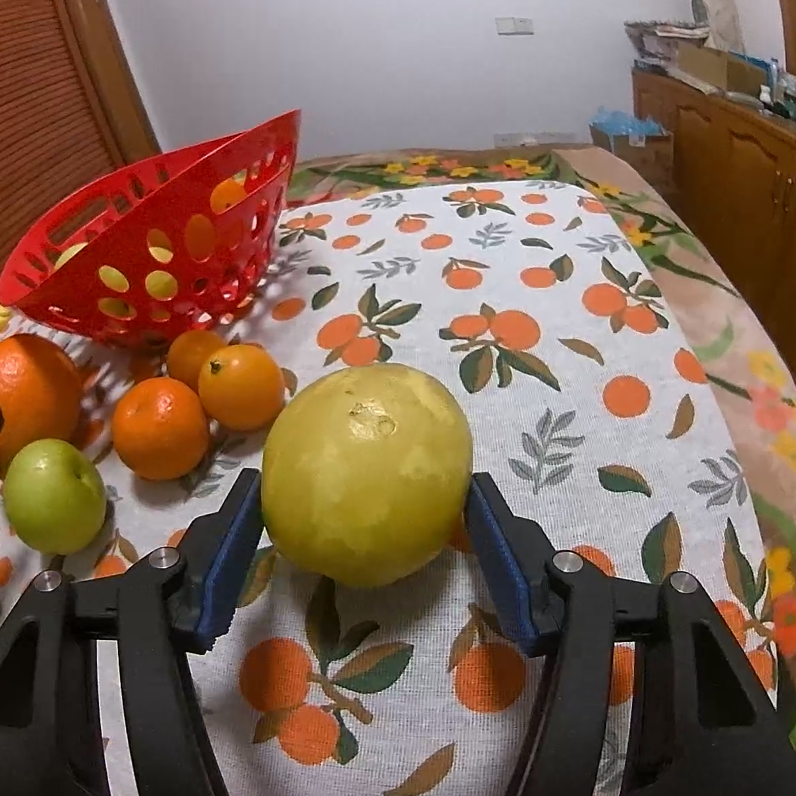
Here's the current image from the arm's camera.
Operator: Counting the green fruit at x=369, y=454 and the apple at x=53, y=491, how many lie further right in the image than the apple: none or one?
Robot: one
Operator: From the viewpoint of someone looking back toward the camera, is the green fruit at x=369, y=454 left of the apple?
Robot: yes
